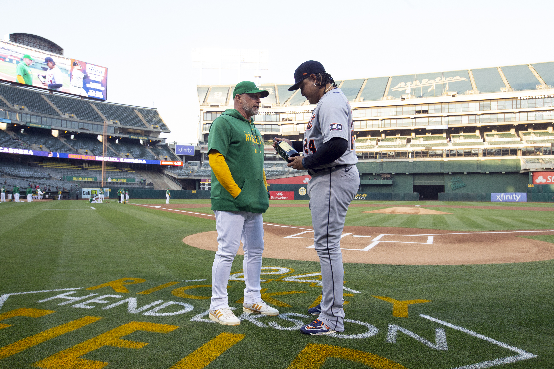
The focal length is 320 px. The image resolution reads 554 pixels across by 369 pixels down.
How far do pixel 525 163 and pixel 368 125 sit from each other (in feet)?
75.0

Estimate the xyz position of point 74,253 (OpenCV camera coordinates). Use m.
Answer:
(-3.65, 1.24, 5.83)

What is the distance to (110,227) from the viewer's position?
10070mm

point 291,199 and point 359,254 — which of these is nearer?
point 359,254

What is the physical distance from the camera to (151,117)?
56375 millimetres

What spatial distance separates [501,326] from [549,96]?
200ft

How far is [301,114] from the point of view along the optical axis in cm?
6144

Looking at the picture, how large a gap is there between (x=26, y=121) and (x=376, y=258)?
5043 centimetres

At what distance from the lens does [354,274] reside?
14.6 feet

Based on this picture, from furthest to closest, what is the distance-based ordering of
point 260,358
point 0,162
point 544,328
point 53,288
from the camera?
point 0,162 > point 53,288 > point 544,328 > point 260,358

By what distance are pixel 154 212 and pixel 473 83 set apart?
56880 millimetres

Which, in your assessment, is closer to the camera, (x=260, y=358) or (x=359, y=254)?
(x=260, y=358)

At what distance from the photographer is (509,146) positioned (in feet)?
146

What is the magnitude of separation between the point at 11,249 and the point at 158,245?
2.58 metres

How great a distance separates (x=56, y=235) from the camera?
26.7ft

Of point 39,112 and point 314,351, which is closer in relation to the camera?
point 314,351

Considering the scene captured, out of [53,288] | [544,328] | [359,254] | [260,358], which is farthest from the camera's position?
[359,254]

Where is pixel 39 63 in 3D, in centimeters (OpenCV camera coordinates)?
(-3329, -1694, 4534)

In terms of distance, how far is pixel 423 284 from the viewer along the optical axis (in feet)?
12.8

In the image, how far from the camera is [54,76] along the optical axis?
46.3m

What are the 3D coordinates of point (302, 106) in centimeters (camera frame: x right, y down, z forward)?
(496, -1496, 6159)

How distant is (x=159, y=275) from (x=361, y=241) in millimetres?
5008

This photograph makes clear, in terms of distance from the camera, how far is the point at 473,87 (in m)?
53.0
